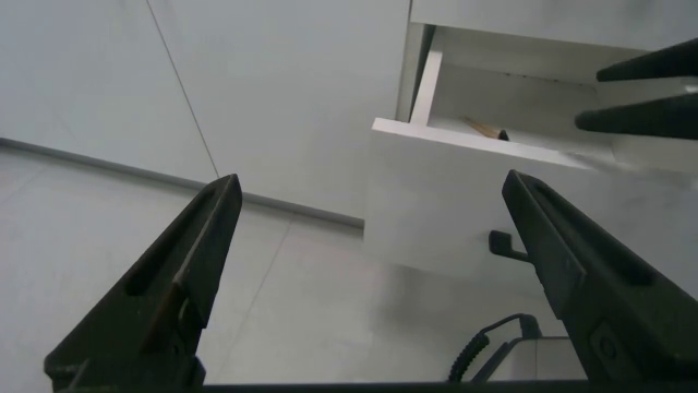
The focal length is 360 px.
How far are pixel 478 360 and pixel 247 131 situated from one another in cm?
60.5

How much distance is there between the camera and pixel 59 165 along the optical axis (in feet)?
3.389

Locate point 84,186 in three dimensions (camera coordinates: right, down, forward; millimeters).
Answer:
(-718, -27, 986)

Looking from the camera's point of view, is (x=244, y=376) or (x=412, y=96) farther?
(x=244, y=376)

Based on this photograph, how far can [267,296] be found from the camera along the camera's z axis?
31.35 inches

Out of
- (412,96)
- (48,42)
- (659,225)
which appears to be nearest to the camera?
(659,225)

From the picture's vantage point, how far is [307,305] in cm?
78.0

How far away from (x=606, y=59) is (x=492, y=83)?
0.189 meters

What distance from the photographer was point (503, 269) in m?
0.411

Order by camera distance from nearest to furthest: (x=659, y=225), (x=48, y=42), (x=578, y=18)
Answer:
(x=659, y=225)
(x=578, y=18)
(x=48, y=42)

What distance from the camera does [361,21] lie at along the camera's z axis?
0.476 metres

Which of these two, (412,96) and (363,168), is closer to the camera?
(412,96)

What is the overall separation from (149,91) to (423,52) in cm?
50.5

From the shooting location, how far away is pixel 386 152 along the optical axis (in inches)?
13.09

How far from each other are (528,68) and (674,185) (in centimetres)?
45.5

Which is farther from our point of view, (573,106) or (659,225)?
(573,106)

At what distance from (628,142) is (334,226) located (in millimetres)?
601

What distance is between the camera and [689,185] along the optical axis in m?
0.282

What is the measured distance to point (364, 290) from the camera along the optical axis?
31.19 inches

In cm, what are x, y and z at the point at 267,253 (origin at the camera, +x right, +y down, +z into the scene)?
(-18.5, 13.6, 85.6)

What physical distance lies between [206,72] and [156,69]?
0.102 m

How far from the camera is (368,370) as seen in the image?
2.265 ft

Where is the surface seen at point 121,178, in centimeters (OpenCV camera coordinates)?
(-62.5, -4.9, 100.1)
